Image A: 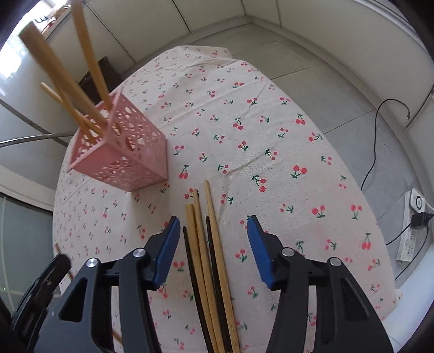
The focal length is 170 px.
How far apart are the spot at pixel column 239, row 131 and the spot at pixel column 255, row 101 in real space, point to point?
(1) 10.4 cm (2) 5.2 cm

(2)

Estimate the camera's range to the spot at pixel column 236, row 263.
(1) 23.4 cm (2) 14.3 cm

(2)

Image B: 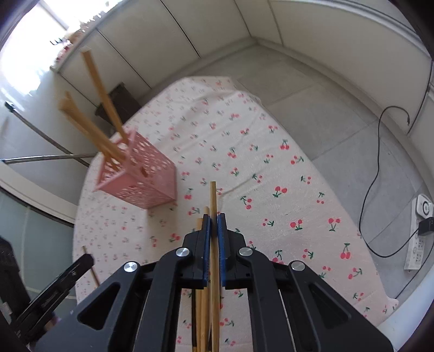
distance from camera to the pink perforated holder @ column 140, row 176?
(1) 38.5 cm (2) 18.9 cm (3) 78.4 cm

(2)

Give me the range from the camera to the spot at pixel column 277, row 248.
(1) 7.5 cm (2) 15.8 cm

(2)

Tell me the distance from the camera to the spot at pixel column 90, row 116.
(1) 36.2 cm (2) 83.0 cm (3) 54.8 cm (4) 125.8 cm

(2)

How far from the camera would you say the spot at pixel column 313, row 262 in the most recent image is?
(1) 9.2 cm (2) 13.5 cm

(2)

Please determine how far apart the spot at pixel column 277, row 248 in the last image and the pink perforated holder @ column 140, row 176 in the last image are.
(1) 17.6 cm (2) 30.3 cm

(1)

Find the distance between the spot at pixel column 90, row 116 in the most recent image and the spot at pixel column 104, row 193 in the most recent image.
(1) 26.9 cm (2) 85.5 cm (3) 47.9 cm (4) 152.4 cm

(2)

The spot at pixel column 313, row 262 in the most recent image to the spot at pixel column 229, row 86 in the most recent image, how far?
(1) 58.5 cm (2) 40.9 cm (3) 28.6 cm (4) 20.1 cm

(2)

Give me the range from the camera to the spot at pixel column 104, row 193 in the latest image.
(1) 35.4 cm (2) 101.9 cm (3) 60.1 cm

(1)

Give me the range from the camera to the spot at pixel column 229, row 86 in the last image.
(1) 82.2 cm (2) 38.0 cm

(2)

